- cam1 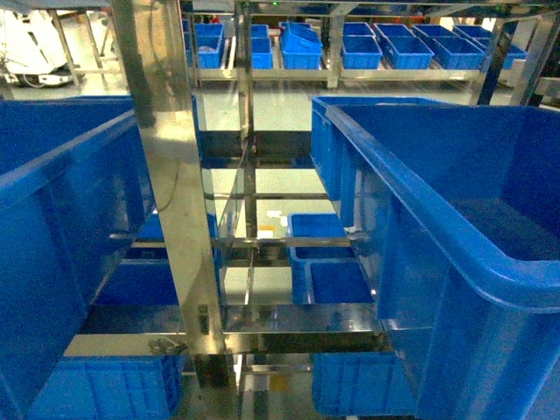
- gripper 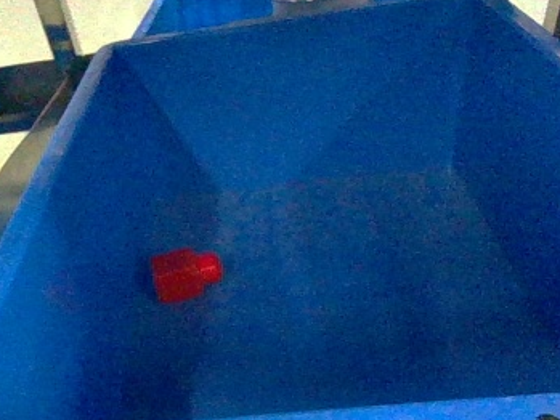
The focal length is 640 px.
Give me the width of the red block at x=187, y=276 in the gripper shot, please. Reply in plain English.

The width across the red block at x=187, y=276 in the gripper shot works out to 61 mm.

